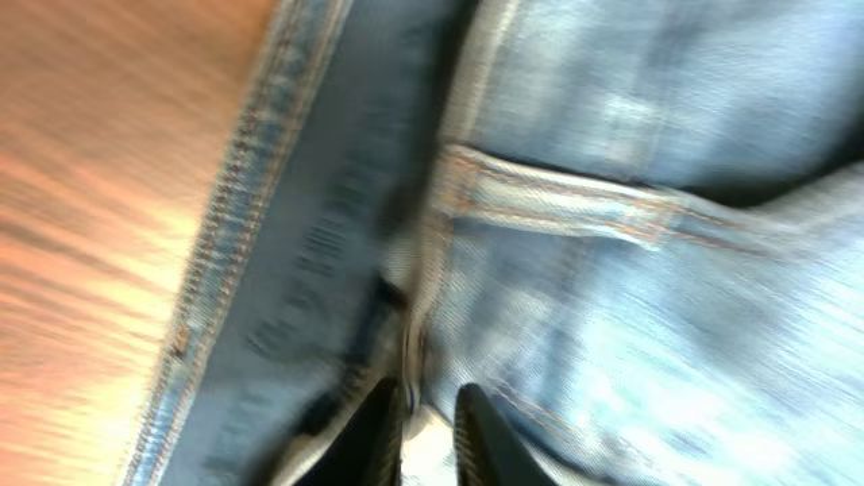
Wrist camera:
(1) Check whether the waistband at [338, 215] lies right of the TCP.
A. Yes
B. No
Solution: B
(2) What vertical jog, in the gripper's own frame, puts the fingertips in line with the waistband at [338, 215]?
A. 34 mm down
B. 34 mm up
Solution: B
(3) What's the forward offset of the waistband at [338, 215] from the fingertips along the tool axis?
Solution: 22 mm.
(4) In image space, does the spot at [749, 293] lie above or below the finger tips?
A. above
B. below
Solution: A
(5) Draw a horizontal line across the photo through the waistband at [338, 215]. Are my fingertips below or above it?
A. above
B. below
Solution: B
